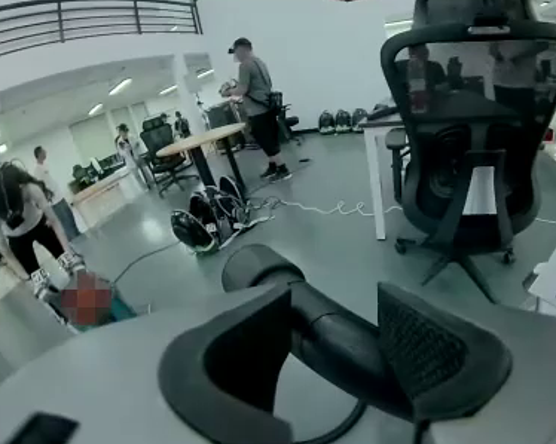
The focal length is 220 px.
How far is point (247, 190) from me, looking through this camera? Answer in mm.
2688 millimetres.
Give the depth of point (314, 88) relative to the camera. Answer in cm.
379.6 centimetres.
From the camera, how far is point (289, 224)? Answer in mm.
1834 millimetres.
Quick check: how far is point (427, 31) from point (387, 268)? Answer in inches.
44.2 inches.
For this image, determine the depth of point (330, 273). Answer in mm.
1271 millimetres.
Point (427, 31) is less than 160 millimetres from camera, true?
Nope.
